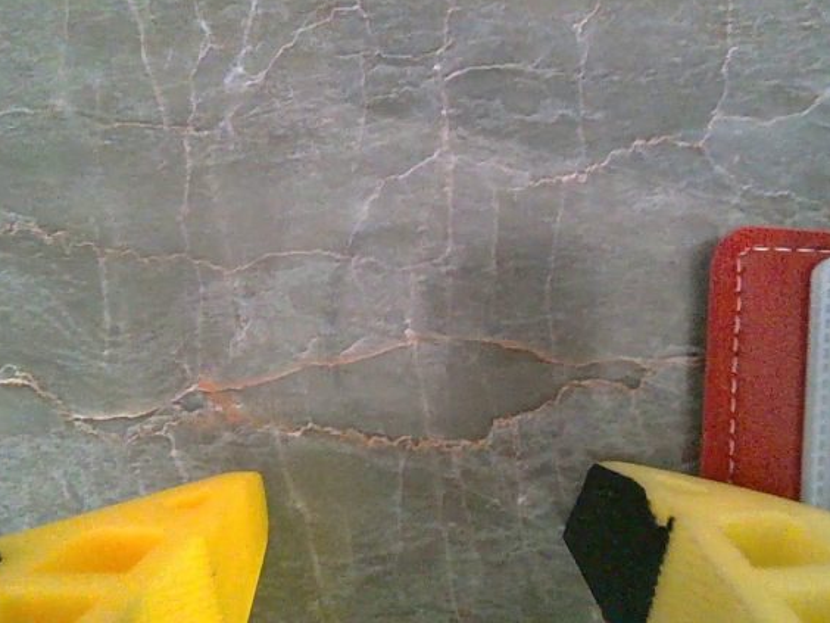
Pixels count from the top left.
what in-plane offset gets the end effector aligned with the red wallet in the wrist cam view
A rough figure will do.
0.05 metres to the right, 0.04 metres up.
